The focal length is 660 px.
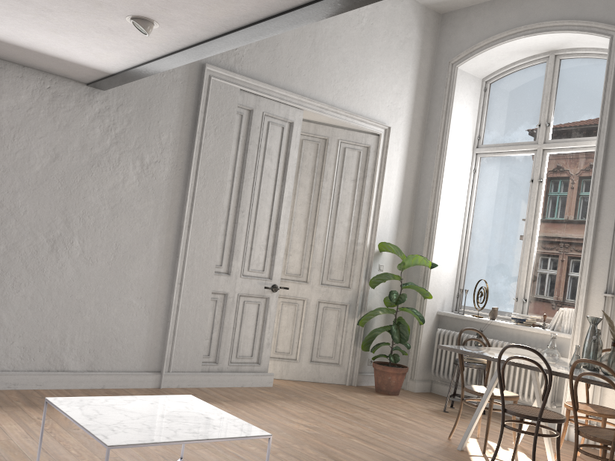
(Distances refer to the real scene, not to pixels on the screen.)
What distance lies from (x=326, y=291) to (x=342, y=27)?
9.22 ft

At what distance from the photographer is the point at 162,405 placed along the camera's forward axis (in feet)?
11.7

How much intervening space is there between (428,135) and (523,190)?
4.22 feet

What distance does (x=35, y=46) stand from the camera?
449cm

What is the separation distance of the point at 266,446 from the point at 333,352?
2872 millimetres

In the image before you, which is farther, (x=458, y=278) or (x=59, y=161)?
(x=458, y=278)

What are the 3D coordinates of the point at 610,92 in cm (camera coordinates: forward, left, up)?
(609, -278, 126)

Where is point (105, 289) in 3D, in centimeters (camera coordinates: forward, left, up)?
(553, 169, -49)

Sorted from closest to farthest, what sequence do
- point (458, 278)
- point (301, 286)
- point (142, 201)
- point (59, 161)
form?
1. point (59, 161)
2. point (142, 201)
3. point (301, 286)
4. point (458, 278)

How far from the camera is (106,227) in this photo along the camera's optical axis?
5.51m

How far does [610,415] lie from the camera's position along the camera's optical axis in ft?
16.0

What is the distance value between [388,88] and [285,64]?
143 cm

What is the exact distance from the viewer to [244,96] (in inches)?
249

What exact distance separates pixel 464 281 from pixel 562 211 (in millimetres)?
1416

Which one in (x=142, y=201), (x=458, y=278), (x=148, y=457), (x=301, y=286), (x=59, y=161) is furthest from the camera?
(x=458, y=278)

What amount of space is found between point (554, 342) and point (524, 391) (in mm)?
1843

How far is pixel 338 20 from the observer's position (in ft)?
22.9

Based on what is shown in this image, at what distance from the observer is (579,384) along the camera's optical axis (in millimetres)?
5925

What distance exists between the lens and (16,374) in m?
5.09

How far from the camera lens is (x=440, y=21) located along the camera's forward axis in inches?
312

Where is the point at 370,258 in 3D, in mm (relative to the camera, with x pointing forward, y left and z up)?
(7358, -698, -317)

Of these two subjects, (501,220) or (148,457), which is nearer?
(148,457)
